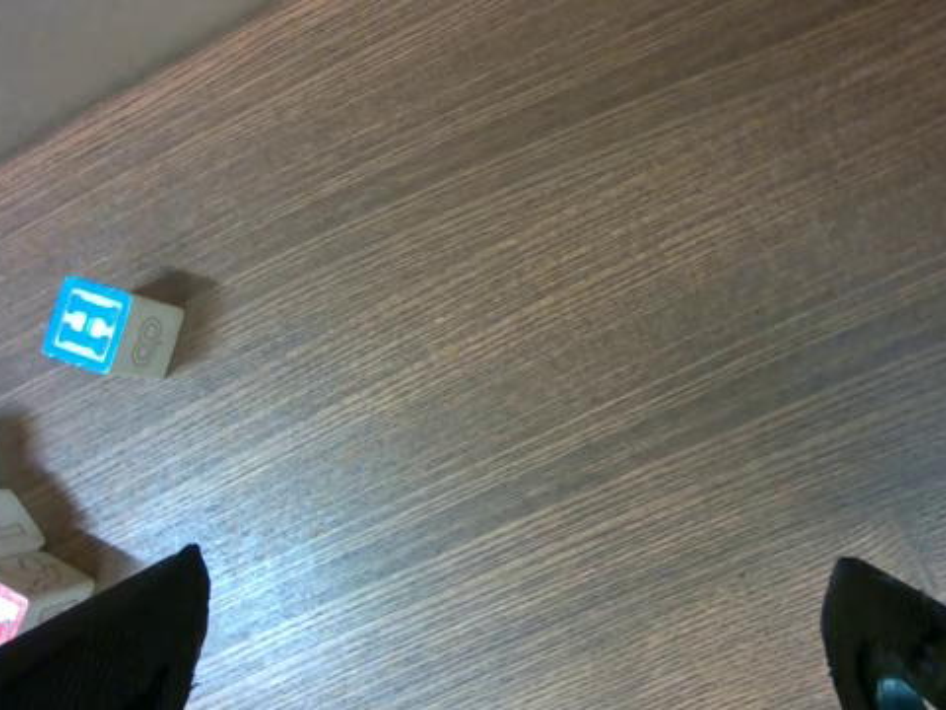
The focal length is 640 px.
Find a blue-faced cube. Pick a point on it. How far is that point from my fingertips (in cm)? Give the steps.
Where the fingertips would meet: pixel (514, 588), depth ≈ 9.5 cm
Blue-faced cube: pixel (113, 332), depth ≈ 22.8 cm
Forward = object depth - fingertip depth = 22.8 - 9.5 = 13.3 cm
Right of the fingertips ≈ -14.4 cm
Down from the fingertips ≈ -4.2 cm
Total distance = √(forward² + right² + down²) = √(13.3² + (-14.4)² + (-4.2)²) = 20.0 cm
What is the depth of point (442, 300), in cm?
24.2
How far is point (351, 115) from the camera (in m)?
0.256
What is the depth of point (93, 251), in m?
0.267
